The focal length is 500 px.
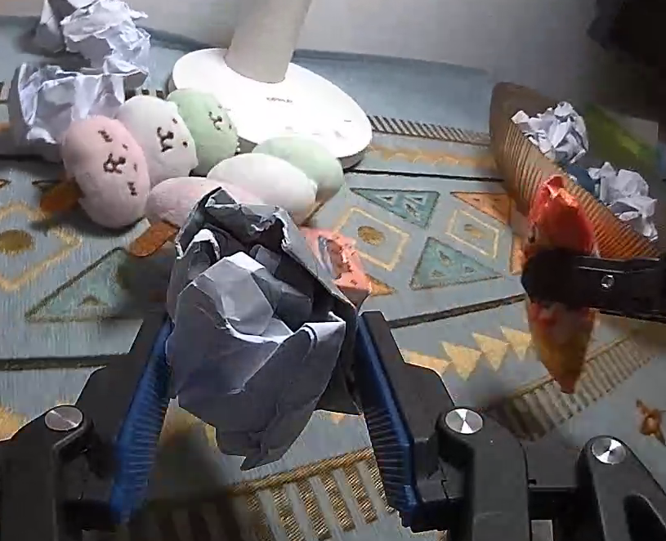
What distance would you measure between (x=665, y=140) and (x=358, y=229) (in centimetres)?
59.0

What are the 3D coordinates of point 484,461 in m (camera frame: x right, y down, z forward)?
(0.024, 0.030, 0.072)

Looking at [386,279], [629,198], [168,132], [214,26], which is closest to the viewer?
[168,132]

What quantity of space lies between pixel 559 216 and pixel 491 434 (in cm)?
12.2

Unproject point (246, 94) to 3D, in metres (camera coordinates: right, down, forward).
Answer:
(-0.060, -0.125, 0.337)

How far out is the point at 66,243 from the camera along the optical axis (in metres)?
0.20

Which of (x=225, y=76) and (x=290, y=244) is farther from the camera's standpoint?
(x=225, y=76)

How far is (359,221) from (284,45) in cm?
15.1

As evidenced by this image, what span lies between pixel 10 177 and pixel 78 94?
57mm

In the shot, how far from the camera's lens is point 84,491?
0.208 ft

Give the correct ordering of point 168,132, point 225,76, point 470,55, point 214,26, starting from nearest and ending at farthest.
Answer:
point 168,132 < point 225,76 < point 214,26 < point 470,55

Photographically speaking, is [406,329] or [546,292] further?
[406,329]

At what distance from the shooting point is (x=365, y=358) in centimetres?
10.8

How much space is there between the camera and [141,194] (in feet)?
0.72

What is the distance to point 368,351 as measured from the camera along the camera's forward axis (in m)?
0.11

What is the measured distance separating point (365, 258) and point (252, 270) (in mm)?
180

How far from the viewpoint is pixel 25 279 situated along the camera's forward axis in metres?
0.18

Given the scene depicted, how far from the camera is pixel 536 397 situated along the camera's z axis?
0.854 feet

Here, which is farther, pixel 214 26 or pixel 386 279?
pixel 214 26

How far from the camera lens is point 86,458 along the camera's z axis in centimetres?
7.0

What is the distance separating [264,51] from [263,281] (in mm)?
289

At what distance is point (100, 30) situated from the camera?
264 mm

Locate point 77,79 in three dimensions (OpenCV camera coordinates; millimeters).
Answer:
(-125, -92, 211)
